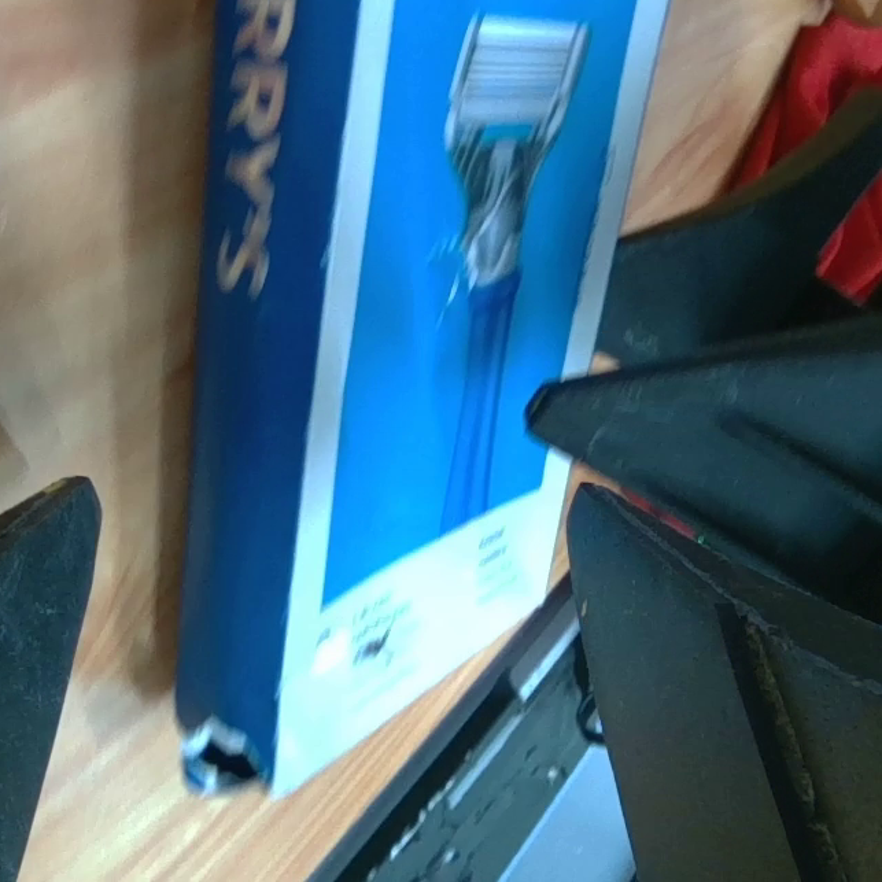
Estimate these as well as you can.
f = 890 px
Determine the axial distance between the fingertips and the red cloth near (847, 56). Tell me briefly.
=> 30.6 cm ahead.
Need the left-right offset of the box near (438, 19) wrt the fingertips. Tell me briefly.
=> For the box near (438, 19): 1.7 cm right.
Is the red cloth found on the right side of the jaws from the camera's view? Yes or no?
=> yes
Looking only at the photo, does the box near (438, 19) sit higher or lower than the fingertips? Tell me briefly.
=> In the photo, the box near (438, 19) appears higher than the fingertips.
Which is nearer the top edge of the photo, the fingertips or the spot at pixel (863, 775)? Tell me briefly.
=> The fingertips are nearer the top of the photo than the spot at pixel (863, 775).
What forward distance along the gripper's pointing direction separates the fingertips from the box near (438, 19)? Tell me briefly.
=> Around 6.6 cm to go.
